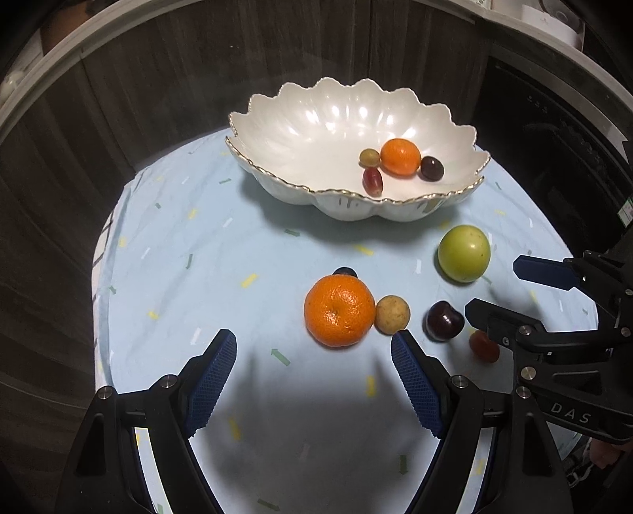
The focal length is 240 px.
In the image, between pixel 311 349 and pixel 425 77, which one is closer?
pixel 311 349

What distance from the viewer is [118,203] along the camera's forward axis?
0.835 ft

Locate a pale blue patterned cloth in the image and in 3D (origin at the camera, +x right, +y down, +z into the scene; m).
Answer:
[197, 276], at (-0.100, 0.007, 0.194)

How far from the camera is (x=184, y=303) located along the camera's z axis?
18.1cm

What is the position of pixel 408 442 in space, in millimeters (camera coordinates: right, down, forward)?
(64, 117, 125)

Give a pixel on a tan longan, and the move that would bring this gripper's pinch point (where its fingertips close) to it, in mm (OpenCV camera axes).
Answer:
[392,314], offset (54, -4, 26)

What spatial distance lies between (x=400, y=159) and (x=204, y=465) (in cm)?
32.4

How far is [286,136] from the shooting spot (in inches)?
11.04

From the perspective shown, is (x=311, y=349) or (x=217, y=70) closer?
(x=311, y=349)

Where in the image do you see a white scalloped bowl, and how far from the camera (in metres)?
[316, 118], 0.298 metres

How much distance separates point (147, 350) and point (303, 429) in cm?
13.8

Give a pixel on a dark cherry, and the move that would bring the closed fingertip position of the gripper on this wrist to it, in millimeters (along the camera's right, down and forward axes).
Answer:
(444, 320), offset (92, 2, 21)

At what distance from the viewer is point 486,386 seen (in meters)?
0.138

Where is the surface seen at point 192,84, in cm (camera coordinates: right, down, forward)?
(-23.7, -36.1, 33.0)

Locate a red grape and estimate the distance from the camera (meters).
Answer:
[483,346], 0.146 meters

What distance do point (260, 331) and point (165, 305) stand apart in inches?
3.51

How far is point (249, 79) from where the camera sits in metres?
0.371

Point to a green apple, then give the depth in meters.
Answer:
[464, 253], 0.163 meters

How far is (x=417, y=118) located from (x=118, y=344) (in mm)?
443

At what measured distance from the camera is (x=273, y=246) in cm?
21.0

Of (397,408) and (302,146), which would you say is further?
(302,146)

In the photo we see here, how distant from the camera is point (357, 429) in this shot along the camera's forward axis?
5.25 inches

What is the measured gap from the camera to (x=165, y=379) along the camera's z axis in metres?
0.069
